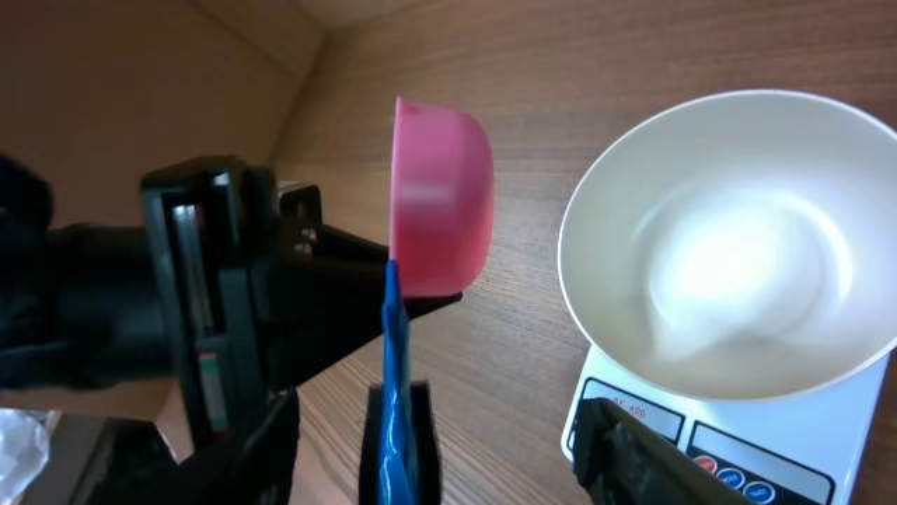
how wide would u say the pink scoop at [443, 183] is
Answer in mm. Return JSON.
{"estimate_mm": 32}
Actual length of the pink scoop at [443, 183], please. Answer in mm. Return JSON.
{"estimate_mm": 61}
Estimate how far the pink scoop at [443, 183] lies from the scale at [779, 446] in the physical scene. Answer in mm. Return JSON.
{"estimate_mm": 255}
